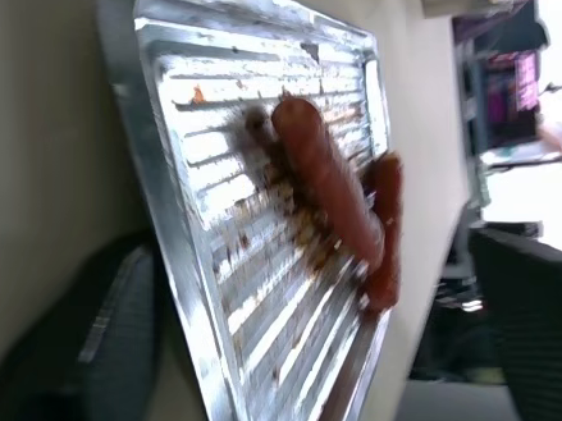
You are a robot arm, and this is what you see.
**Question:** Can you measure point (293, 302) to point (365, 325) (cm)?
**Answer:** Roughly 6.8 centimetres.

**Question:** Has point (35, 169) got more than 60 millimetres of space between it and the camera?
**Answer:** Yes.

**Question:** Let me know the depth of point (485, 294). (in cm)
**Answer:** Approximately 9.5 centimetres.

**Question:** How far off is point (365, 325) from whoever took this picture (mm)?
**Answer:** Point (365, 325) sits about 206 millimetres away.

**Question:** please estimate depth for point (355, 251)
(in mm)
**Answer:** I'd estimate 184 millimetres.

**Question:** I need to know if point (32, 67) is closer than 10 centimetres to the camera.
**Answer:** Yes.

